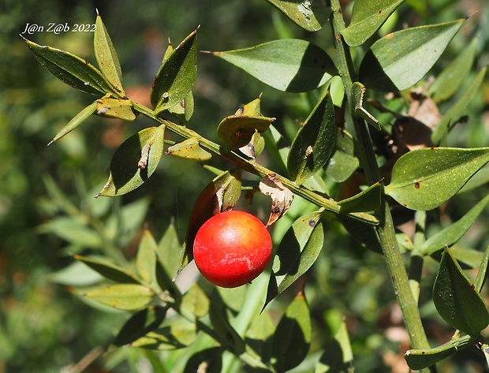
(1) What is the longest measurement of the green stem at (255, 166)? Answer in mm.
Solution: Probably 41mm.
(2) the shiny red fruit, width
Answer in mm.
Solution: Best guess: 11mm.
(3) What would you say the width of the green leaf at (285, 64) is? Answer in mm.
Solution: Approximately 9mm.
